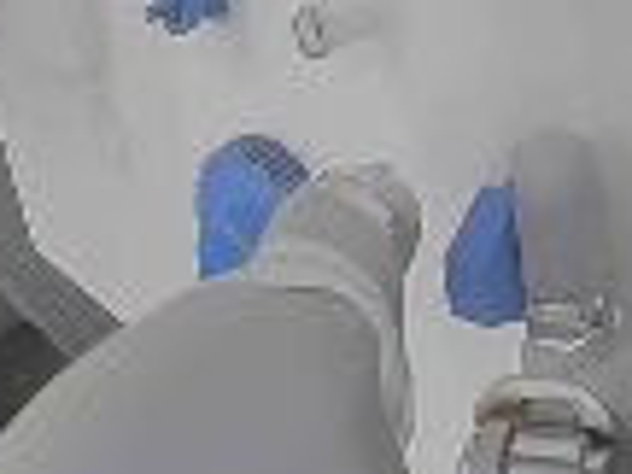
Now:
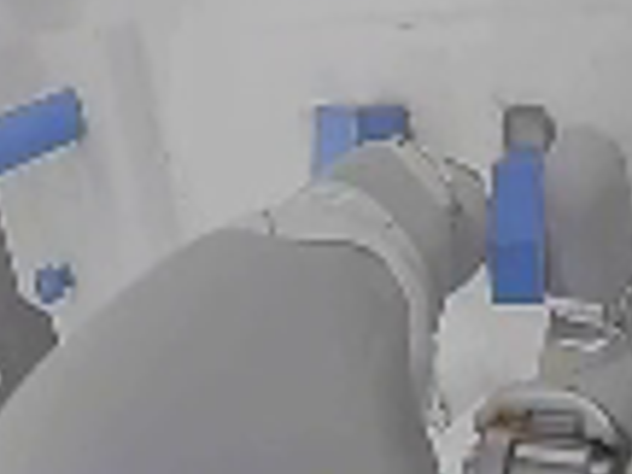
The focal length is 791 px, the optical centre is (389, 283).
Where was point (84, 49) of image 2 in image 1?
out of view
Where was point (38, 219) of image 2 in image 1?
out of view
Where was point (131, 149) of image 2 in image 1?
out of view
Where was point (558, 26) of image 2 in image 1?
out of view
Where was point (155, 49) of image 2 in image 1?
out of view
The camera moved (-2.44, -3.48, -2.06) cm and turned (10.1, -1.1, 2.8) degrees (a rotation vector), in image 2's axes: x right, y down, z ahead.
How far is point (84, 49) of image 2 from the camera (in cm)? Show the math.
Match in image 1: out of view, so can't triangulate
Depth: about 24.0 cm
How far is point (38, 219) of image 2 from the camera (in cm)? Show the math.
Match in image 1: out of view, so can't triangulate
Depth: about 31.1 cm
